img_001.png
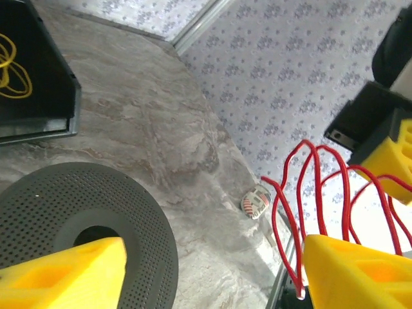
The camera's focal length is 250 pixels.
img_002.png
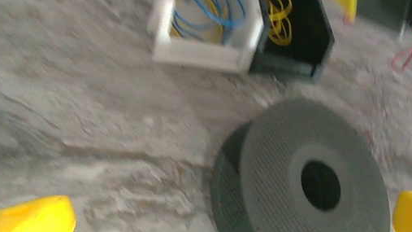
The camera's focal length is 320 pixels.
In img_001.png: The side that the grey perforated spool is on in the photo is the left.
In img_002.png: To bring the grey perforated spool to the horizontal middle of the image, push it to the left.
